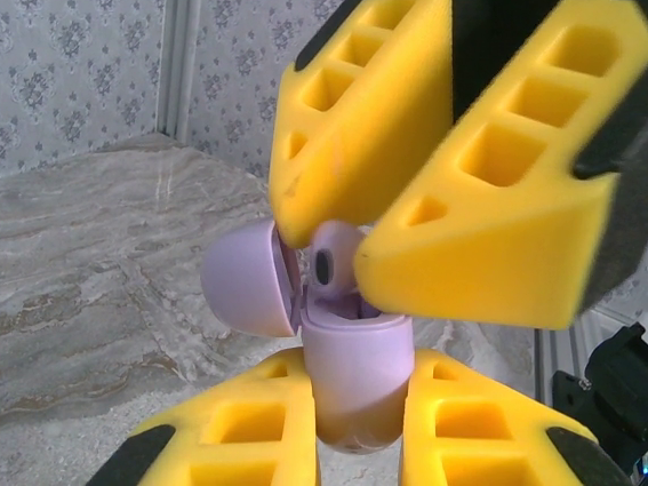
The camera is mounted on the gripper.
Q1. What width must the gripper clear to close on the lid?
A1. approximately 15 millimeters

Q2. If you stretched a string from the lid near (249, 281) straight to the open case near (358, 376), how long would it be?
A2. approximately 24 millimeters

